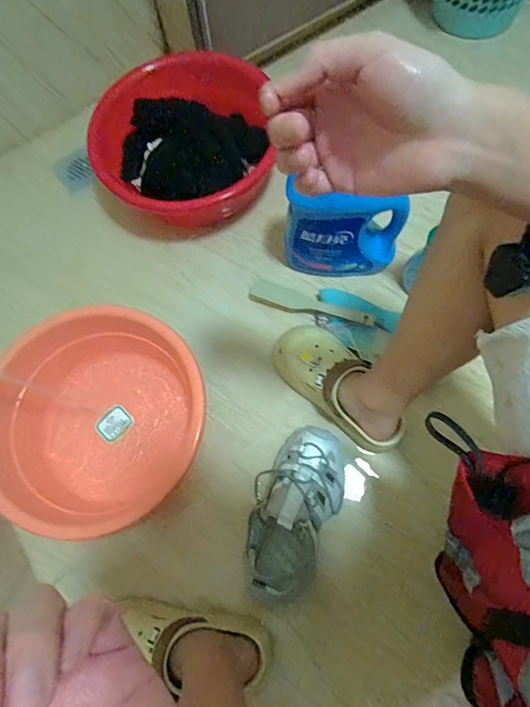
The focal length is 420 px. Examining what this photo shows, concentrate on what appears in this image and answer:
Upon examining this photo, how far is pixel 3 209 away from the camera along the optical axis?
0.898 m

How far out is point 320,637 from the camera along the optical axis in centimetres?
60.5

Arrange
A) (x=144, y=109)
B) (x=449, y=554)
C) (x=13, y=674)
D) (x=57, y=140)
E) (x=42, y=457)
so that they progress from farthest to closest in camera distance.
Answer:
(x=57, y=140) > (x=144, y=109) > (x=42, y=457) > (x=449, y=554) > (x=13, y=674)

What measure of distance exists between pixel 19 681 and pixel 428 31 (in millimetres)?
1244

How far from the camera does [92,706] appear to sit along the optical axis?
14.7cm

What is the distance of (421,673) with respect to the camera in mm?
575

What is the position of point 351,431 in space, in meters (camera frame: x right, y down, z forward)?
(0.137, 0.123, 0.667)

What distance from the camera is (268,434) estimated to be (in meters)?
0.713

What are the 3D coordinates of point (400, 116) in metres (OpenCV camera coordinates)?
(0.072, -0.125, 0.223)

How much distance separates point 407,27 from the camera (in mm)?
950

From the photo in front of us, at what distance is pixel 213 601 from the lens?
0.616 m

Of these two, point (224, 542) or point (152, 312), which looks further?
point (152, 312)

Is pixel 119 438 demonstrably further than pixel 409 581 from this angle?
Yes

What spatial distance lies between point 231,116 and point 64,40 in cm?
35.0

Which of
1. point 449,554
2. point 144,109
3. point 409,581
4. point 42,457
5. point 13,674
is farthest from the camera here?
point 144,109

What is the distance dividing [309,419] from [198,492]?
216 mm

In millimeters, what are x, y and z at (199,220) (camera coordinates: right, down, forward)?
(-115, -234, 739)

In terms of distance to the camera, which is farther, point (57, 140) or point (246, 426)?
point (57, 140)

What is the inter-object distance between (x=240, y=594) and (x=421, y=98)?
644 mm

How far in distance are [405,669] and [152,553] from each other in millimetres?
391

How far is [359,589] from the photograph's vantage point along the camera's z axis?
0.621 meters

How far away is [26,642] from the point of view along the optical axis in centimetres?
13.0

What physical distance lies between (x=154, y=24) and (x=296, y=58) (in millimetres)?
323
